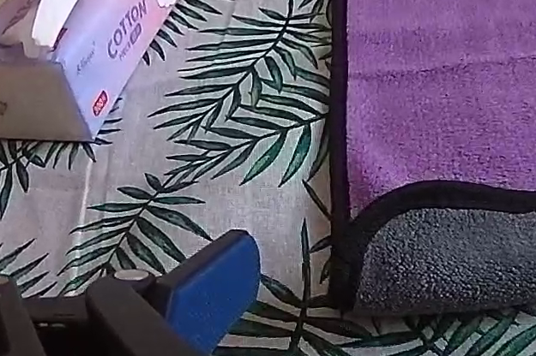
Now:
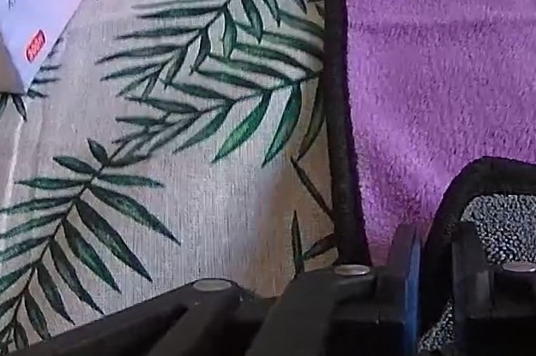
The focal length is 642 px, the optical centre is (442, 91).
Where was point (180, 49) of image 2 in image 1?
[217, 101]
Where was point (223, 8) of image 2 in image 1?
[251, 68]
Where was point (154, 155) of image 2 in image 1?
[197, 181]
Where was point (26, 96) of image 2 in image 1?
[93, 143]
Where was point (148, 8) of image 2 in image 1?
[191, 71]
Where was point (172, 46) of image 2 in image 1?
[211, 99]
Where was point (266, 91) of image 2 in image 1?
[283, 130]
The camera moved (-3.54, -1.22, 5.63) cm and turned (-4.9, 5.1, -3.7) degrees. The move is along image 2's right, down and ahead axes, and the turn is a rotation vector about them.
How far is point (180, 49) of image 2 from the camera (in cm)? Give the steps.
In image 1: (217, 101)
Lens distortion: too large to triangulate
Depth ~ 25.0 cm
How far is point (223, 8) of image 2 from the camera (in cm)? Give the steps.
In image 1: (251, 68)
Lens distortion: too large to triangulate
Depth ~ 26.9 cm
